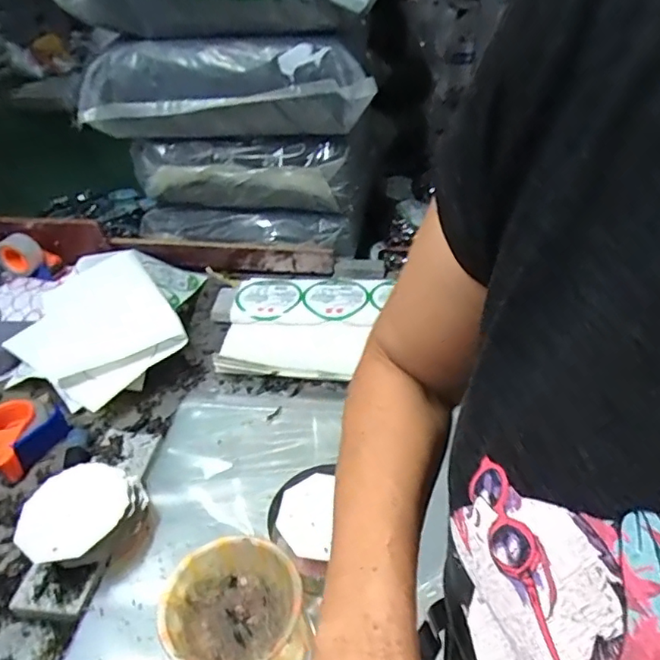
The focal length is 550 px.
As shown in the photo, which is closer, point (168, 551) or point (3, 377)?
point (168, 551)

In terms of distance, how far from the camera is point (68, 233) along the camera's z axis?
1.59 meters

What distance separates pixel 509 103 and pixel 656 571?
0.625 ft

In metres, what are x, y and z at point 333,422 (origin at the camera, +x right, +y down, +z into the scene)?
(0.007, 0.179, 1.072)

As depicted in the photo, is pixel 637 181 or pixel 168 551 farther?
pixel 168 551

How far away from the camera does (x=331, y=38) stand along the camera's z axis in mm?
1169

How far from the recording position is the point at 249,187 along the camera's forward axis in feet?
4.56

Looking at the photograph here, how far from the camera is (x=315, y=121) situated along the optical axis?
127.5 cm

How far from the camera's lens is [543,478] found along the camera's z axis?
0.750 ft

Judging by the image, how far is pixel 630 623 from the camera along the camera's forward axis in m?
0.20

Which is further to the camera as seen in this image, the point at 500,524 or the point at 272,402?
the point at 272,402

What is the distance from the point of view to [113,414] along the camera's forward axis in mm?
1092

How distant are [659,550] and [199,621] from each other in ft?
2.36

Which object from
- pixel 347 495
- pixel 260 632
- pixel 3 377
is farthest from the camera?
pixel 3 377

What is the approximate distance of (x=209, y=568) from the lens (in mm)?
794

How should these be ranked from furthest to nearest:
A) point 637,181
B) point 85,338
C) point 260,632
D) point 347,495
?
point 85,338 → point 260,632 → point 347,495 → point 637,181

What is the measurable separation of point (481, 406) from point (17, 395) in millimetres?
1148

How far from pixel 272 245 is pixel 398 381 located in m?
1.18

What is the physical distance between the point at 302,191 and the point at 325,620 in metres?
1.24

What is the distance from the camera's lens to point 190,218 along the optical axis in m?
1.52

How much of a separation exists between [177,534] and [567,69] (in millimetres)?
851

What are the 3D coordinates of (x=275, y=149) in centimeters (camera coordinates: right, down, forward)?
(-13.1, -43.6, 134.0)

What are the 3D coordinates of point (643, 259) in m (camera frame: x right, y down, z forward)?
(0.105, -0.024, 0.186)
